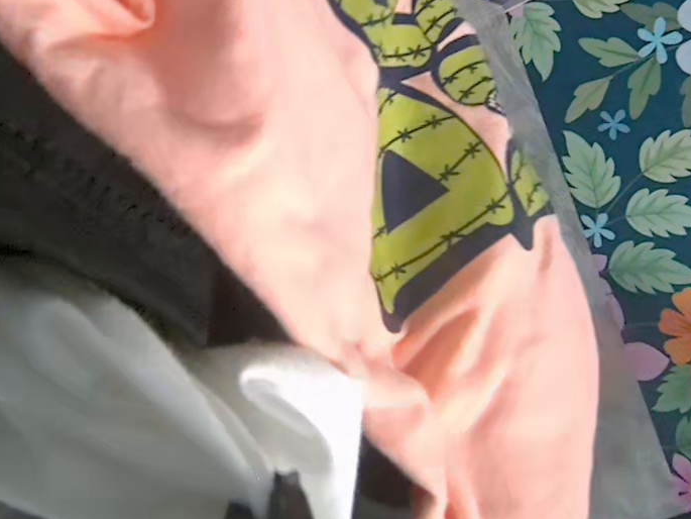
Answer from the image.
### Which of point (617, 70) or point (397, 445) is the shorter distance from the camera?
Point (397, 445).

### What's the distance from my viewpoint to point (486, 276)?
22.3 centimetres.

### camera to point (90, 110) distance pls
12.3 centimetres.

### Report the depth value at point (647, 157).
69.5 centimetres.

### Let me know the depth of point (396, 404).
20.0 centimetres.

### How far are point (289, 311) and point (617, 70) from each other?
64.7 centimetres.

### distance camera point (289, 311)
14.1 centimetres.

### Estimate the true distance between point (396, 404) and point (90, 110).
11.8 centimetres.

